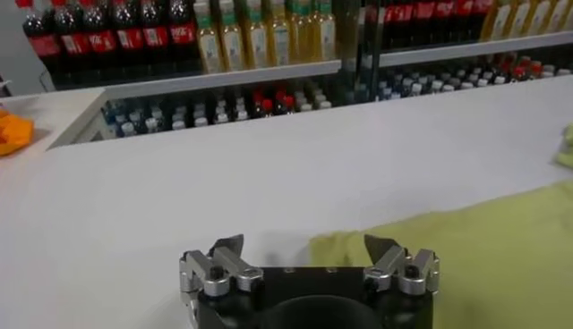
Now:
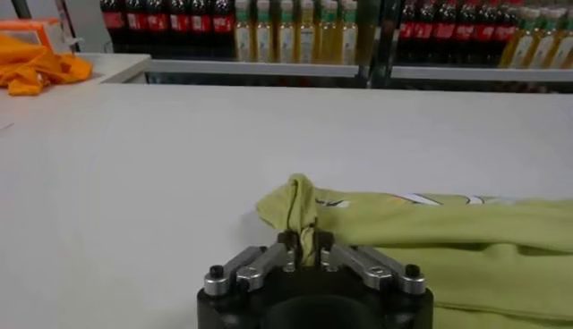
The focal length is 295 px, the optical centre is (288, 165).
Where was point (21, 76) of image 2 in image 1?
out of view
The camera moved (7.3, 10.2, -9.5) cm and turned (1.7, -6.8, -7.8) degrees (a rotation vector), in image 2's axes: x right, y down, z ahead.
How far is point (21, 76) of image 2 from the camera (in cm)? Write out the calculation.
Match in image 1: out of view, so can't triangulate
Depth by eye ≈ 49.5 cm
